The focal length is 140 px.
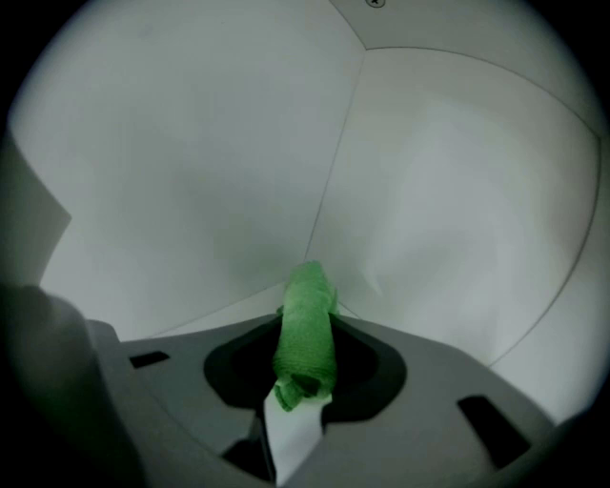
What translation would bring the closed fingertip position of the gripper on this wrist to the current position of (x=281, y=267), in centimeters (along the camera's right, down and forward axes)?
(-2.1, -2.6, 5.2)

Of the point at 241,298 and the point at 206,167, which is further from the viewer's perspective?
the point at 241,298

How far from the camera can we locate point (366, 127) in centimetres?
10.7

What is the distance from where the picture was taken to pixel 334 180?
14.1 cm

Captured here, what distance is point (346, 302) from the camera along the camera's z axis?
0.164 metres

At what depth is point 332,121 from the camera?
104 millimetres

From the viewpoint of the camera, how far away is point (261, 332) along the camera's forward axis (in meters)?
0.069

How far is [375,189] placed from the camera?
11.9 cm

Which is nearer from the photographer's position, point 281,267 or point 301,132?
point 301,132

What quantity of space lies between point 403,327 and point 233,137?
0.214 m

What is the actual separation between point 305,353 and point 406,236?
0.117 m

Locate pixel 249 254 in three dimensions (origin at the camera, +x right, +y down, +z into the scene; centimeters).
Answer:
(-4.8, 0.9, 11.5)

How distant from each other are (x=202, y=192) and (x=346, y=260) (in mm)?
141

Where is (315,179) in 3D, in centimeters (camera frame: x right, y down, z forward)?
(0.7, -5.9, 12.8)

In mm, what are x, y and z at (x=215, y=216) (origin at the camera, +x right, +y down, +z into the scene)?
(-56, -16, 79)

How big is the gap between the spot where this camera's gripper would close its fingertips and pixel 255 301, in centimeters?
5.9

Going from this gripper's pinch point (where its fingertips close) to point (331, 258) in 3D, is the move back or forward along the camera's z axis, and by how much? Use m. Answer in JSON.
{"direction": "forward", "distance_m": 0.058}

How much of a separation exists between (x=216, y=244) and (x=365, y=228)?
0.416ft

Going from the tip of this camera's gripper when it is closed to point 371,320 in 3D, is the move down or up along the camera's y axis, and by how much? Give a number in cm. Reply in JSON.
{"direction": "down", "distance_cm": 3.7}

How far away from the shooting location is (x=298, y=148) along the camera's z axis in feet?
0.321

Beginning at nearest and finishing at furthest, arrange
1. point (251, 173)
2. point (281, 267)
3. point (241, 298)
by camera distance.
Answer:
point (251, 173)
point (241, 298)
point (281, 267)

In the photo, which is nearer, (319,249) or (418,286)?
(418,286)

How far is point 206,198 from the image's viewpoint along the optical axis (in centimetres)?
7.0

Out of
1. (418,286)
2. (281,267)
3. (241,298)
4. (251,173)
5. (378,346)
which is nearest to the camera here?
(378,346)

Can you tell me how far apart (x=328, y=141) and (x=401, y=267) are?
0.133m

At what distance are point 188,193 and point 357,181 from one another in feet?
0.436

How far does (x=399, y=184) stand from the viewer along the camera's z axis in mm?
105
